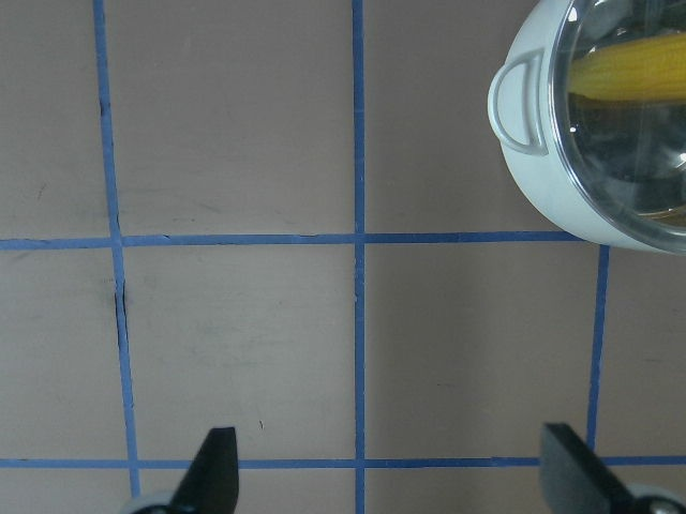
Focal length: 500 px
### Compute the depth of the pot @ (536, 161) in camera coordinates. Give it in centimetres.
Estimated at 37.7 centimetres.

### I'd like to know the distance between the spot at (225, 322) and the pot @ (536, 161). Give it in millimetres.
Looks like 325 millimetres.

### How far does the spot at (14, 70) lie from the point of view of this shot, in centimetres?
The spot at (14, 70) sits about 46.6 centimetres away.

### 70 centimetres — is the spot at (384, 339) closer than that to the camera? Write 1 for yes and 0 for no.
1

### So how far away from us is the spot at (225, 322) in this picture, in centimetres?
About 50.0 centimetres.

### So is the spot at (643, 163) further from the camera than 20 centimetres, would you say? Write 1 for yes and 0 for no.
1

